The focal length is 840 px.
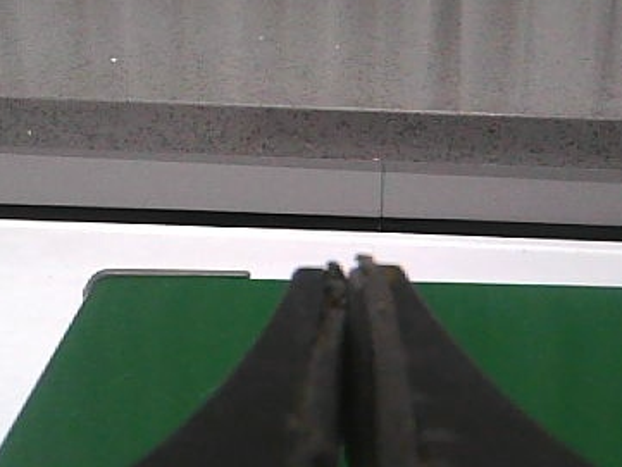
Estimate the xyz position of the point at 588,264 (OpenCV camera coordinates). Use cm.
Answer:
(19.2, 2.1, 58.5)

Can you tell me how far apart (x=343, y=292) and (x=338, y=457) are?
2.8 cm

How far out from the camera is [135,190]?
631mm

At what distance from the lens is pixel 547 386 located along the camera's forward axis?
34.6 cm

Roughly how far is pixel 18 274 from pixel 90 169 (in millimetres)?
97

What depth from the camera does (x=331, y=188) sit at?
0.619 m

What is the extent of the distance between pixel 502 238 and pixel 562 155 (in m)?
0.076

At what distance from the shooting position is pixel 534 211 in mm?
619

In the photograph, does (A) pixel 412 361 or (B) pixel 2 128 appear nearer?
(A) pixel 412 361

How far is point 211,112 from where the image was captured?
589 millimetres

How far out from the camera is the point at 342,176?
613 millimetres

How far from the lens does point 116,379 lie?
350mm

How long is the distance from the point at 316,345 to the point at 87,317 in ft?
1.026

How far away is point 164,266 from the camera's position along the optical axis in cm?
57.7

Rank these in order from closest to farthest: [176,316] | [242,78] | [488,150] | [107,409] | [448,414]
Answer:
[448,414] → [107,409] → [176,316] → [488,150] → [242,78]

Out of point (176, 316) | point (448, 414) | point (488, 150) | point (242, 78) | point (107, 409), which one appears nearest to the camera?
point (448, 414)

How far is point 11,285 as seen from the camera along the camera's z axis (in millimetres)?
551

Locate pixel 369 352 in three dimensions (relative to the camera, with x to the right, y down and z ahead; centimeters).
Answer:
(0.7, 1.3, 9.9)

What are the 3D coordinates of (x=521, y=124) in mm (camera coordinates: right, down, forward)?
(146, -75, 576)

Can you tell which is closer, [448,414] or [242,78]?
[448,414]

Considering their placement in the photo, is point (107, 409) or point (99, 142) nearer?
point (107, 409)

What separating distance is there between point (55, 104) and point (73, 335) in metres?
0.266

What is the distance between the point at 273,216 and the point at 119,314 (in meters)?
0.253
